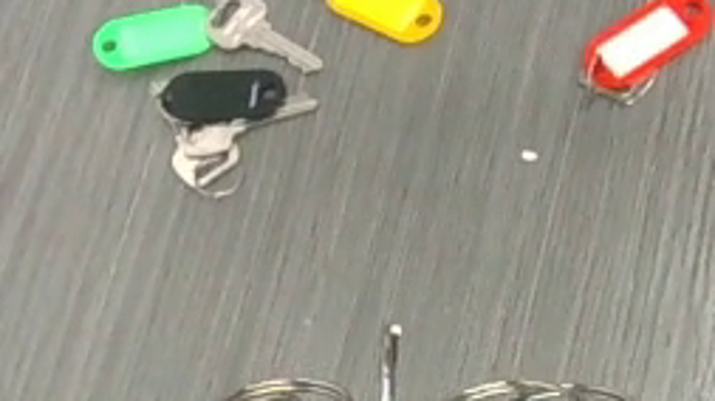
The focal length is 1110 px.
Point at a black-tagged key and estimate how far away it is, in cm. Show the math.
Pixel: (244, 91)
Edge pixels: (159, 100), (286, 93)
Span in the image = sqrt((286 - 159)^2 + (100 - 93)^2) = 127 px
Physical span ≈ 4.9 cm
Distance = focal length * physical span / span in the image = 1110 * 4.9 / 127 = 42.8 cm
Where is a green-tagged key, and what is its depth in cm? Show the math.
Pixel: (151, 35)
Edge pixels: (93, 48), (207, 28)
Span in the image = sqrt((207 - 93)^2 + (48 - 28)^2) = 116 px
Physical span ≈ 4.5 cm
Distance = focal length * physical span / span in the image = 1110 * 4.5 / 116 = 43.1 cm
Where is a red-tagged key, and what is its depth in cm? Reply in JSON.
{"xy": [671, 21], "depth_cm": 38.2}
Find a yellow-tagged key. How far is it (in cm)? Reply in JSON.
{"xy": [382, 4], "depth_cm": 41.0}
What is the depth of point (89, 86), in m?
0.435
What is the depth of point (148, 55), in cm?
42.3
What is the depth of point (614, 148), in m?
0.377
